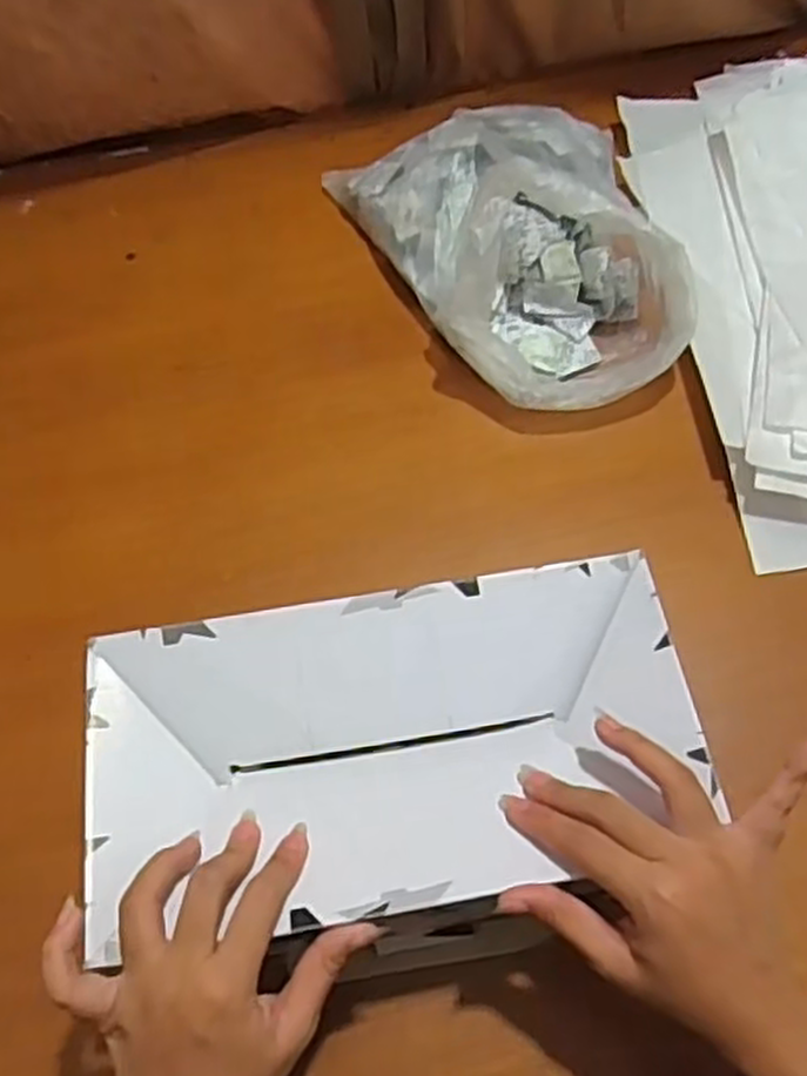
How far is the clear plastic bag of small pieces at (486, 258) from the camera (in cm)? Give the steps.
Edge pixels: (438, 126), (647, 386)
Physical size ≈ 23.3 cm
Size in pixels = √((647 - 438)² + (386 - 126)²) = 334 px
Focal length ≈ 900 px
Distance from the camera = focal length · physical size / size in pixels = 900 · 23.3 / 334 = 62.8 cm
